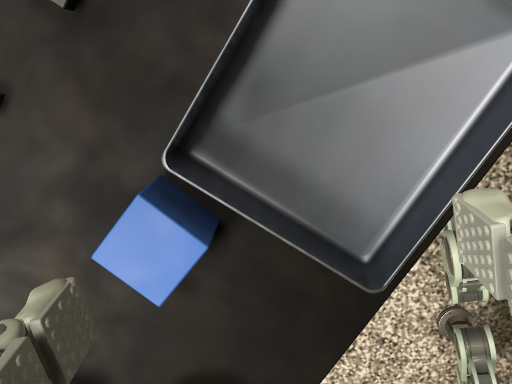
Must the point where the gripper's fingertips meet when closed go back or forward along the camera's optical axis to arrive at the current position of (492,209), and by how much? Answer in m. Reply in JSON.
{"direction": "back", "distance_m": 0.025}

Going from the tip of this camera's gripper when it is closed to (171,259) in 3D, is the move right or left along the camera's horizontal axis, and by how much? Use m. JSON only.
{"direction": "left", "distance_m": 0.061}

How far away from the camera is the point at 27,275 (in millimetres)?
405

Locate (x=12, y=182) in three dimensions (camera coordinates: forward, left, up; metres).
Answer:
(0.383, 0.196, 0.008)

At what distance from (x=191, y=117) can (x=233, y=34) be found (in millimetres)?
65

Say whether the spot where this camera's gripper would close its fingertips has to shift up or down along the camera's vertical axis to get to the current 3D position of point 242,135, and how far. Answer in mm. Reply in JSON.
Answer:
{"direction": "up", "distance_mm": 66}

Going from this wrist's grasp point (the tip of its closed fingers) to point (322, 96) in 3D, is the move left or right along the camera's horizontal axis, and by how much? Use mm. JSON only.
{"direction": "right", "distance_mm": 46}

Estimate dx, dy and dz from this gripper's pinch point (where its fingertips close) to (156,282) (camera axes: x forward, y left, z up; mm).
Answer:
(184, 72, -39)

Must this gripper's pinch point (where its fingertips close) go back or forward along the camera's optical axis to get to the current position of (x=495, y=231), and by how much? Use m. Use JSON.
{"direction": "back", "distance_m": 0.031}

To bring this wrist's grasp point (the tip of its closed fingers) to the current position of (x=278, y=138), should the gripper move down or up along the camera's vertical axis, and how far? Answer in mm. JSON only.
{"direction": "up", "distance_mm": 64}

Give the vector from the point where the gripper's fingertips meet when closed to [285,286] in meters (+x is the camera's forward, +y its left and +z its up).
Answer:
(0.244, -0.021, -0.054)

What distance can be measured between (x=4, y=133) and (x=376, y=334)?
116.0 centimetres

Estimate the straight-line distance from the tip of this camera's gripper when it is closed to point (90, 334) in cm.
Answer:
5.9

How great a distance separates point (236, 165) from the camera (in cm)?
36.4

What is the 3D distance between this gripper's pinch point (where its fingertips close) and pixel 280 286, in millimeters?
251

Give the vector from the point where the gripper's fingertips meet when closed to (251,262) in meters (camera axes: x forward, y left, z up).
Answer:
(0.240, 0.006, -0.034)

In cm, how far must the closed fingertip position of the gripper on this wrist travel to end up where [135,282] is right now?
20.8

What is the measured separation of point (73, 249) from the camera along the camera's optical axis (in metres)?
0.395

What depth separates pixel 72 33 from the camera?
349 mm

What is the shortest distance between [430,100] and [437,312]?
3.536 ft
